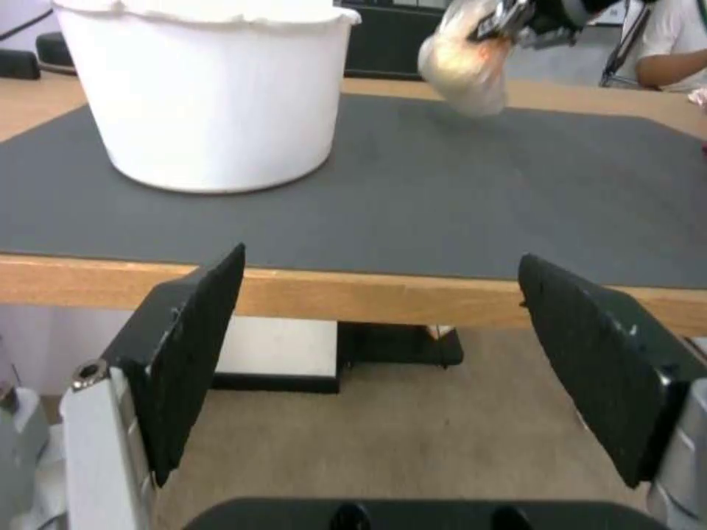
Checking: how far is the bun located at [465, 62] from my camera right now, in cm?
The range from the camera to the bun located at [465, 62] is 39.4 cm.
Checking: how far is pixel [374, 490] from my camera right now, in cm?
The range from the camera to pixel [374, 490] is 96.6 cm.
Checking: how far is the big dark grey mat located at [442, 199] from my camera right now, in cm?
The range from the camera to the big dark grey mat located at [442, 199] is 30.8 cm.
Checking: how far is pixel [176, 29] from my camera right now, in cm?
The range from the camera to pixel [176, 29] is 21.5 cm.
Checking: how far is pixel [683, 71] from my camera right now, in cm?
The range from the camera to pixel [683, 71] is 154.0 cm.
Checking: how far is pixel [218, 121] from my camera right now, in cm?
The range from the camera to pixel [218, 121] is 24.9 cm.
